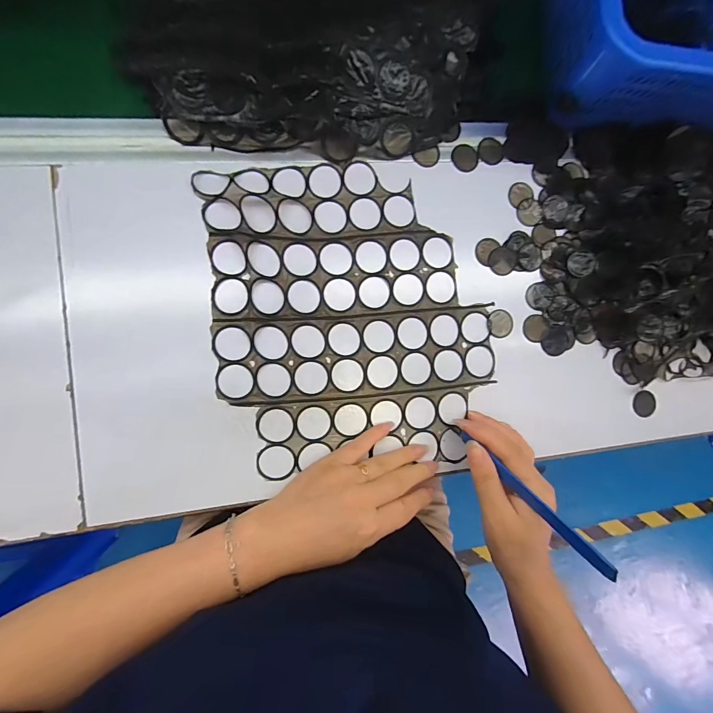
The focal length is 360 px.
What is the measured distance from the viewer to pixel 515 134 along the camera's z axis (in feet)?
1.195

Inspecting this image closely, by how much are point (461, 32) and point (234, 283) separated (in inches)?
11.76

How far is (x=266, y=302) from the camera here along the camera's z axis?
32.2 cm

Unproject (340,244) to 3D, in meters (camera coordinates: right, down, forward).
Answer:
(-0.015, -0.103, 0.334)

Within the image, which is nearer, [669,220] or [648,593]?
[669,220]

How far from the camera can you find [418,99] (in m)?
0.323

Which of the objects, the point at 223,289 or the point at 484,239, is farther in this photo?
the point at 484,239

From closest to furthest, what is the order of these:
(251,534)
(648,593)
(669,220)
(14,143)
(251,534)
(14,143)
(669,220)
(648,593)

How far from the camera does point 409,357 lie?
34.3cm

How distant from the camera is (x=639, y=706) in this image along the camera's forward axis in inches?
46.18

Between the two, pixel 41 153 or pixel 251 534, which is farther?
pixel 41 153

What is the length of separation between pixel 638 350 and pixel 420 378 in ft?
0.800

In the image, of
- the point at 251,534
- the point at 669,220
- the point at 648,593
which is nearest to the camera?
the point at 251,534

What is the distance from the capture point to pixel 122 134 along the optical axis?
308 mm

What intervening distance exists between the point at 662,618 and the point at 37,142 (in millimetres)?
1898

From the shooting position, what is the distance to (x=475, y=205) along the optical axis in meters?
0.356

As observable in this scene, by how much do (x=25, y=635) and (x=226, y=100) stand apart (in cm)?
41.0

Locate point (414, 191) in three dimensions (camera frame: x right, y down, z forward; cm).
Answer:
(5.6, -15.8, 34.6)

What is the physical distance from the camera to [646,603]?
1201 millimetres

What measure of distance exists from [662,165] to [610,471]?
1.119m

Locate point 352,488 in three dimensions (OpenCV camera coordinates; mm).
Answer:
(-3, 106, 291)

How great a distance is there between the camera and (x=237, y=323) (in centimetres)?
31.8

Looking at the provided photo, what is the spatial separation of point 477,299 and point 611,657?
1512 millimetres
